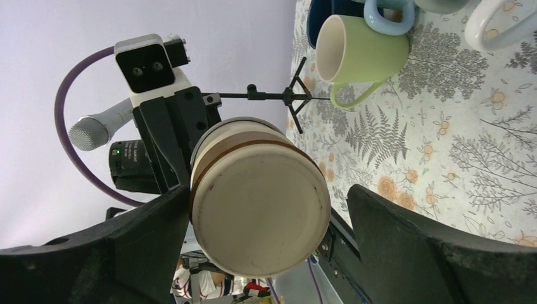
Q: In this photo, which edge of the white mug at [517, 31] faces toward the green mug at [362, 55]: left or right?
(1) right
(2) left
A: (2) left
Q: Scanning the photo from the right edge inward, does the light blue mug at [390, 28] show up earlier than the white mug at [517, 31]?
(1) no
(2) yes
A: (1) no
Q: If the camera faces along -z, as in OpenGL, which would have the smaller z coordinate, the white mug at [517, 31] or the green mug at [362, 55]?
(1) the green mug
(2) the white mug
A: (1) the green mug
Q: In the camera image, with column numbers increasing rightward, does the light blue mug at [390, 28] have a larger or smaller column number than the gripper?
(1) larger
(2) smaller
A: (1) larger
Q: Suppose the white mug at [517, 31] and the light blue mug at [390, 28] were aligned directly in front of the lens, one behind the other. Which would hide the other, the light blue mug at [390, 28] or the white mug at [517, 31]?
(1) the white mug
(2) the light blue mug
A: (1) the white mug
